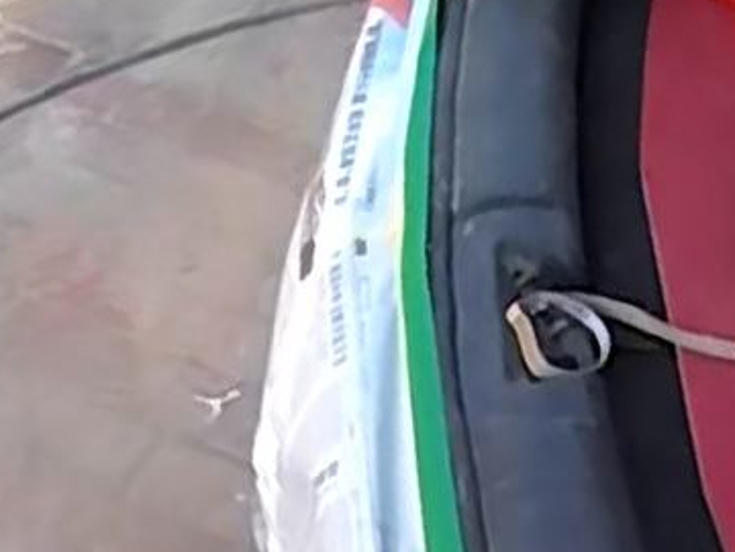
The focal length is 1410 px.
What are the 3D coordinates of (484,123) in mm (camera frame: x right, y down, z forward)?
(97, -124, 1165)

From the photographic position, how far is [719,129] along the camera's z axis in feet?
4.00

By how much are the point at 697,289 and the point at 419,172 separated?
0.25 meters

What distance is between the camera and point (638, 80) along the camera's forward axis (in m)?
1.31

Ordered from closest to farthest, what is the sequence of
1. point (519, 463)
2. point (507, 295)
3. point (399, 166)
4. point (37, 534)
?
point (519, 463) → point (507, 295) → point (399, 166) → point (37, 534)

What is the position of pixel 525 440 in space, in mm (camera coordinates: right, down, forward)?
(107, 112, 954)

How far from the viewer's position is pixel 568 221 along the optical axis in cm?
110.5

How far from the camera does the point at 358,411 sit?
1003mm

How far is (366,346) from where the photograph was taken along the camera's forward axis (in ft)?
3.42

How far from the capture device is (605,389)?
100.6cm

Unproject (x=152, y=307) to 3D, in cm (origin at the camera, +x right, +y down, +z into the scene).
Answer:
(-28.7, 4.4, 195.9)

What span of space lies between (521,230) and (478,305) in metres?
0.08

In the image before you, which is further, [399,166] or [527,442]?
[399,166]

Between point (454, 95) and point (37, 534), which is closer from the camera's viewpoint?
point (454, 95)

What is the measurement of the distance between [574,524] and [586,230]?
0.28 m

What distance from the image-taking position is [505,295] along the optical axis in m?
1.05

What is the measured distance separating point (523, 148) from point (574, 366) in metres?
0.20

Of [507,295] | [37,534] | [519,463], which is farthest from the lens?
[37,534]

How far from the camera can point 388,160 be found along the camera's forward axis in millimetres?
1198

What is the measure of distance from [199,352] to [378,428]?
0.95 metres

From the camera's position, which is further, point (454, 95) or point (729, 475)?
point (454, 95)

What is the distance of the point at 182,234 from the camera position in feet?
6.73

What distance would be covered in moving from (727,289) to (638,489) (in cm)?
21.7
